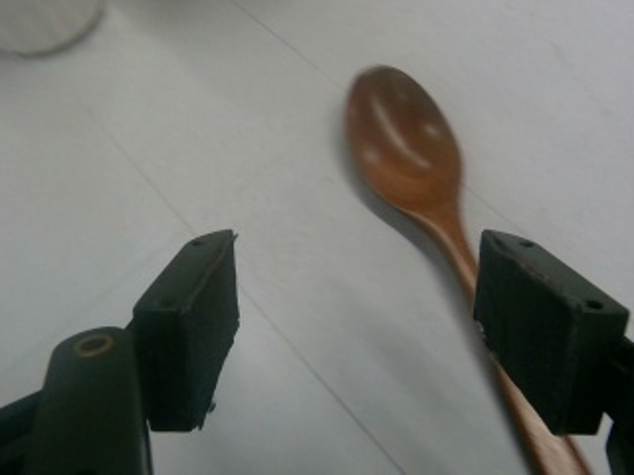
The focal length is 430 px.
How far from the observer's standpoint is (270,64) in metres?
0.204

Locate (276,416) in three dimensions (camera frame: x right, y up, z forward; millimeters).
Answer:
(-14, -61, 145)

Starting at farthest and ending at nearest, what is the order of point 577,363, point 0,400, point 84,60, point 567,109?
point 84,60 > point 567,109 > point 0,400 > point 577,363

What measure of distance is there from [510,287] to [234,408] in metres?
0.104

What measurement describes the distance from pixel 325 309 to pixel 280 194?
0.051m

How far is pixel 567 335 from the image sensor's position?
6.8cm

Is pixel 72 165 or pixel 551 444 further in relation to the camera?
pixel 72 165

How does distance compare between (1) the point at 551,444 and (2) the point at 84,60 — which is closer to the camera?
(1) the point at 551,444

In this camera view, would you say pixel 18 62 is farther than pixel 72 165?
Yes

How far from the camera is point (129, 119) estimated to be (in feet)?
0.644

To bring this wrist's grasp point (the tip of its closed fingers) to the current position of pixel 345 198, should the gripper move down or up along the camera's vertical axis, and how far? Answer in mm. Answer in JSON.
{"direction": "up", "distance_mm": 22}

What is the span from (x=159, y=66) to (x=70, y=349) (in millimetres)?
178

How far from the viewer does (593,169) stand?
174 mm

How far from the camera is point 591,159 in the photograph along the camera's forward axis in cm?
17.5

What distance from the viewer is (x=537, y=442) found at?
0.133 metres

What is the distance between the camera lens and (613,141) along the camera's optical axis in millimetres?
178

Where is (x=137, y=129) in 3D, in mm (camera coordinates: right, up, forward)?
(-81, 49, 194)

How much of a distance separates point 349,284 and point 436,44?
0.125m

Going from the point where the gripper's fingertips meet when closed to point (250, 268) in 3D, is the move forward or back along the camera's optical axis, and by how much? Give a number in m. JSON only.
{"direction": "forward", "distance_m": 0.054}

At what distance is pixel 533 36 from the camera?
20.2 centimetres

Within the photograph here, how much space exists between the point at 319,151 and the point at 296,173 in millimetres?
14

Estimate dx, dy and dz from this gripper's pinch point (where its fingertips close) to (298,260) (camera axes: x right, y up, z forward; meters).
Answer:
(-0.016, -0.002, 0.054)

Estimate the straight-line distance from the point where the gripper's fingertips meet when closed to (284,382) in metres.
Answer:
0.061

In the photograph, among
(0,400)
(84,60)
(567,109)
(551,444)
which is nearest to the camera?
(551,444)

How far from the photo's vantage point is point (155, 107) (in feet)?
0.649

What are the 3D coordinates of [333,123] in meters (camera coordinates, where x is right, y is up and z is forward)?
(0.007, 0.050, 0.189)

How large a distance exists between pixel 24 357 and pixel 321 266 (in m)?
0.115
